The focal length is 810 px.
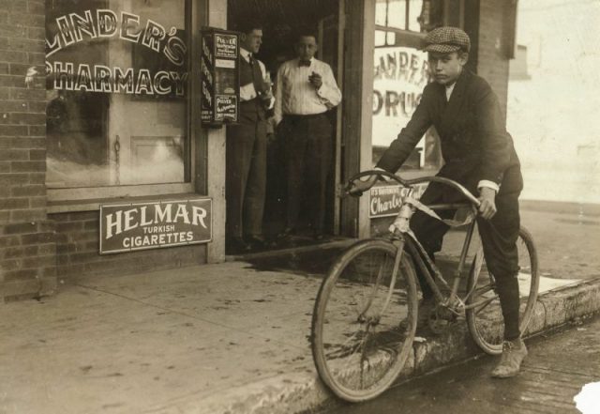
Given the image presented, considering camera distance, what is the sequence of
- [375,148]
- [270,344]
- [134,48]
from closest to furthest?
[270,344], [134,48], [375,148]

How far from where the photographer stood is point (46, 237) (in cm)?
592

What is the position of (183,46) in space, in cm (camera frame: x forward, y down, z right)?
(730, -144, -105)

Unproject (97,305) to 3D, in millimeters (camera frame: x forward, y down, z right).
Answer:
(5719, 691, -1425)

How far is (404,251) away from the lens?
4684 millimetres

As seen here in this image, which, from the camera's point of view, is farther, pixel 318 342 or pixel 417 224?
pixel 417 224

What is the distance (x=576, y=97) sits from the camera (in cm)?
2736

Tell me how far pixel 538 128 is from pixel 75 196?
24157 millimetres

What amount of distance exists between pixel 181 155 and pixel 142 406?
3.90 meters

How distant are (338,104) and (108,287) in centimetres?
378

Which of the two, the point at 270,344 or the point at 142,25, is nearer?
the point at 270,344

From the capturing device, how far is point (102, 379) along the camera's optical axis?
4.18 meters

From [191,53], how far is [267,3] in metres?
2.18

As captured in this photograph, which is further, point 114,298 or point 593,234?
point 593,234

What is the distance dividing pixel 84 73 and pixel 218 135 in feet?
4.28

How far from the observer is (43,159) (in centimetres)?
589

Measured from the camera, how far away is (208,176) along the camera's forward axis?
729 cm

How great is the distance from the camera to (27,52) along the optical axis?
5750mm

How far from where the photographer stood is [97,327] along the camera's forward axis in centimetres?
516

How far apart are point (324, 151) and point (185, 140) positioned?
194 centimetres

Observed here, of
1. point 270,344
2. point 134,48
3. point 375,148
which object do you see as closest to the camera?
point 270,344

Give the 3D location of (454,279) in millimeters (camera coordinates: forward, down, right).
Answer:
(5047, 447, 955)

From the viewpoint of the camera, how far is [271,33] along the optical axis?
380 inches
